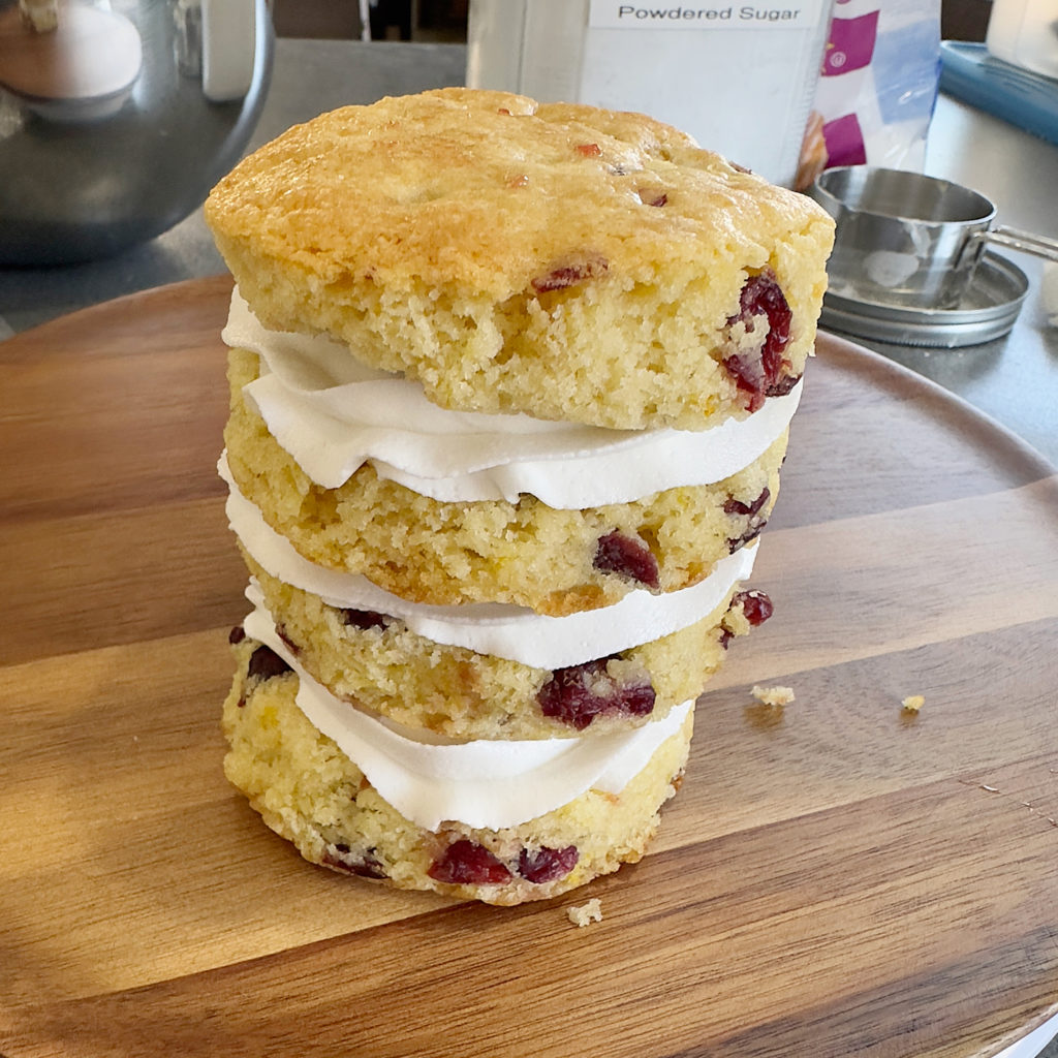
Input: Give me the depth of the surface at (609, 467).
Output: 30cm
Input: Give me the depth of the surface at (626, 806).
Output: 35cm
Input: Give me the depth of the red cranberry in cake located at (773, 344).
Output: 30cm
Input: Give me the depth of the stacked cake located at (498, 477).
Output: 29cm
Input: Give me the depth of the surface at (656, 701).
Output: 33cm
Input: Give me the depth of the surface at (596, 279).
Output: 28cm
